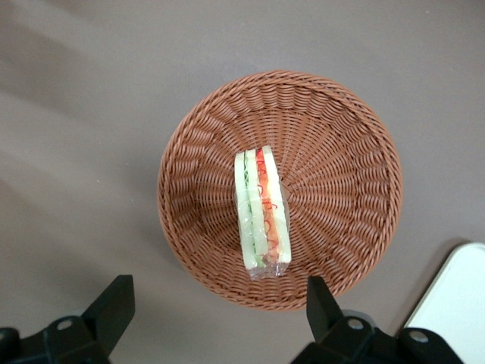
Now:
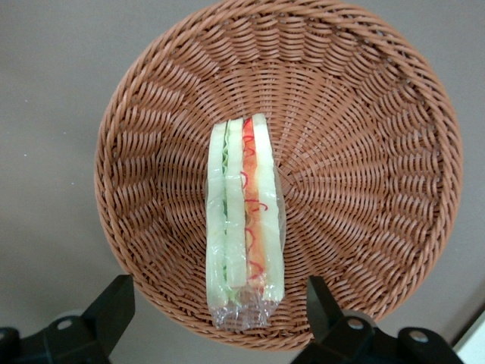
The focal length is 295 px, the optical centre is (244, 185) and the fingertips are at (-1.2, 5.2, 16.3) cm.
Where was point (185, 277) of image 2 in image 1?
[218, 263]
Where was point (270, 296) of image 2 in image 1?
[283, 259]
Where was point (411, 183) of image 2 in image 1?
[372, 186]
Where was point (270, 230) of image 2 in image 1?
[280, 220]
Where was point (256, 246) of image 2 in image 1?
[272, 229]
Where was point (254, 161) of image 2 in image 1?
[266, 178]
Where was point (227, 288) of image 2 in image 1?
[257, 256]
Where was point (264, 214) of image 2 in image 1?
[275, 210]
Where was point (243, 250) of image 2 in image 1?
[264, 233]
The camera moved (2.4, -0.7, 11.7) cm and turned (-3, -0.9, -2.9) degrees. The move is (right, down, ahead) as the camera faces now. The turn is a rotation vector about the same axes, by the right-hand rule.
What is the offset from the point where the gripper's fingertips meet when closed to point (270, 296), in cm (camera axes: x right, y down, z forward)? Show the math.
Match in image 1: (283, 259)
Lens distortion: small
With the camera's turn undone = (283, 259) rotated by (3, 0.9, 2.9) degrees = (284, 245)
Disparity in y = 245 - 296 = -51 px
Pixels from centre = 245 - 185 = 60 px
Depth = (focal length * move down - pixels from centre * move ahead) / disparity = (295 * (-0.7) - 60 * 11.7) / (-51) = (-206.5 - 702) / (-51) = -908.5 / (-51) = 17.8 cm
Right of the camera = (x - centre x) * depth / focal length = (270 - 244) * 17.8 / 295 = 1.6 cm
Down from the camera = (y - centre y) * depth / focal length = (296 - 185) * 17.8 / 295 = 6.7 cm
Offset = (right, down, depth) - fingertips = (1.6, 6.7, 17.8) - (-1.2, 5.2, 16.3) = (2.8, 1.5, 1.5) cm
Between the fingers? maybe
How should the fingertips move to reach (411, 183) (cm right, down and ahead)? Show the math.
Match in image 1: (372, 186)
Lens distortion: small
With the camera's turn undone = (372, 186) rotated by (3, 0.9, 2.9) degrees = (378, 177)
Disparity in x = 378 - 411 = -33 px
Pixels from centre = 378 - 244 = 134 px
Depth = (focal length * move right - pixels from centre * move ahead) / disparity = (295 * 2.4 - 134 * 11.7) / (-33) = (708 - 1567.8) / (-33) = -859.8 / (-33) = 26.1 cm
Right of the camera ≈ 14.9 cm
Down from the camera ≈ -0.3 cm
Offset = (right, down, depth) - fingertips = (14.9, -0.3, 26.1) - (-1.2, 5.2, 16.3) = (16.1, -5.5, 9.8) cm
Between the fingers? no
